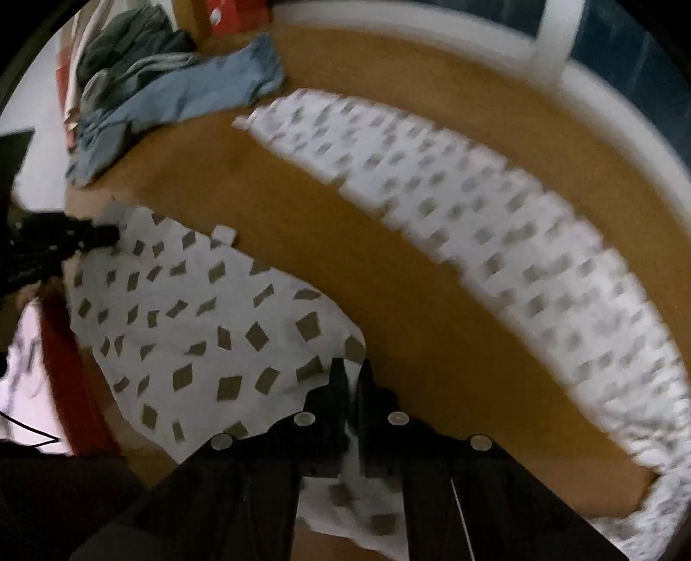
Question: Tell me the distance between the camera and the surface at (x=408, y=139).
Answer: ~22.3 centimeters

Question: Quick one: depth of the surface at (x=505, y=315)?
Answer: ~15.0 centimeters

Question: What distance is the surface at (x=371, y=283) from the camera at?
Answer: ~16.0 centimeters

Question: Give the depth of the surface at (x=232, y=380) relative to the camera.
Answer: ~13.2 centimeters

